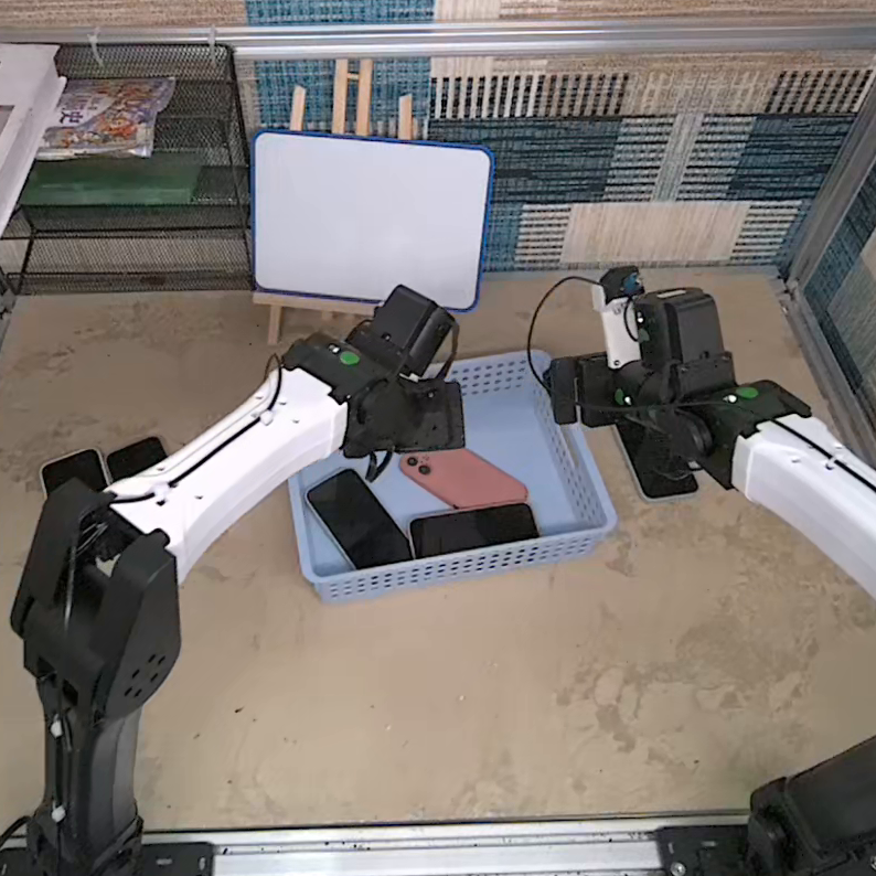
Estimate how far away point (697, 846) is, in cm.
76.1
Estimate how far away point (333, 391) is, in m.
0.608
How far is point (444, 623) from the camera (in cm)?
91.9
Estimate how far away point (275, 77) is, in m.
1.018
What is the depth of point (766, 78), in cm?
103.8
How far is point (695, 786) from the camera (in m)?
0.809
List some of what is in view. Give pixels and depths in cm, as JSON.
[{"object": "black wire rack", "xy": [171, 217], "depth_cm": 117.1}, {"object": "pink phone", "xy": [462, 479], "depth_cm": 100.3}, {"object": "wooden easel", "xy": [278, 303], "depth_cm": 110.5}, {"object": "colourful snack packet", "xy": [104, 115], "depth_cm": 86.4}]
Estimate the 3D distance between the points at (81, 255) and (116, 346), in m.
0.157
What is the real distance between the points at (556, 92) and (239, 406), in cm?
66.8
